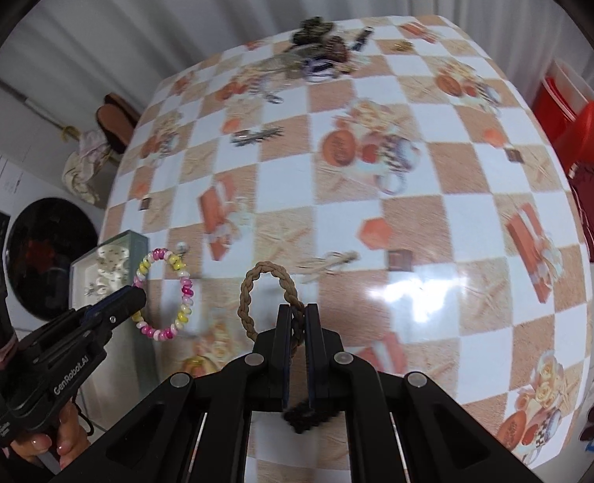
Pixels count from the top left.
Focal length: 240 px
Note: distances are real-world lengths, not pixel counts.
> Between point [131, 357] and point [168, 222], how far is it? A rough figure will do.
Approximately 0.19 m.
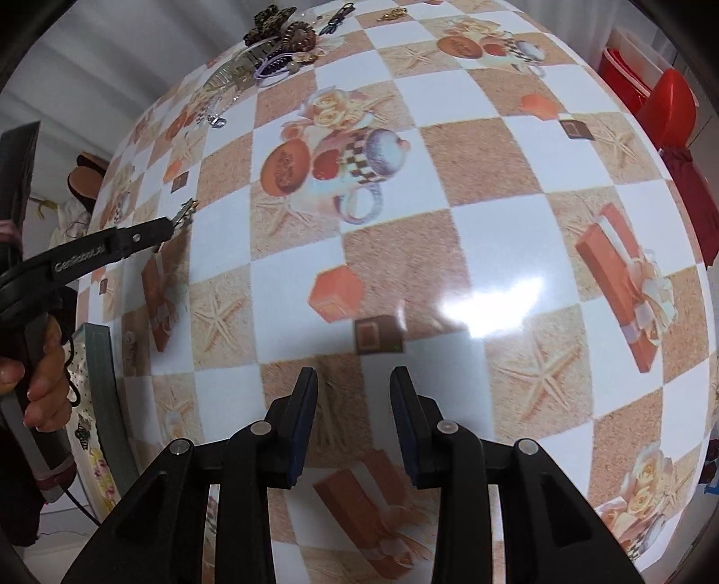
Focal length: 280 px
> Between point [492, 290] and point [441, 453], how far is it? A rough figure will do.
Approximately 0.09 m.
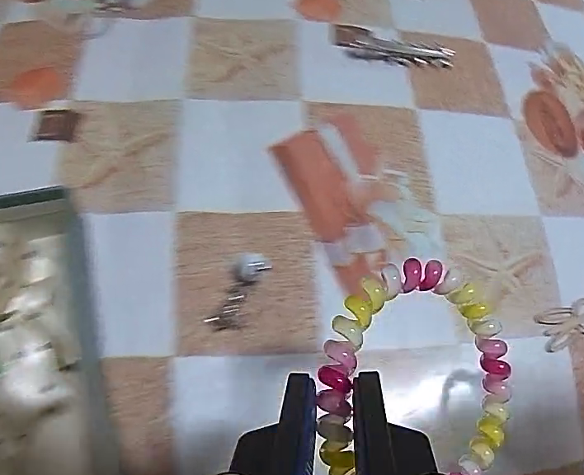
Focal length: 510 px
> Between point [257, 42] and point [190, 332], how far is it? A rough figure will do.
Approximately 0.17 m.
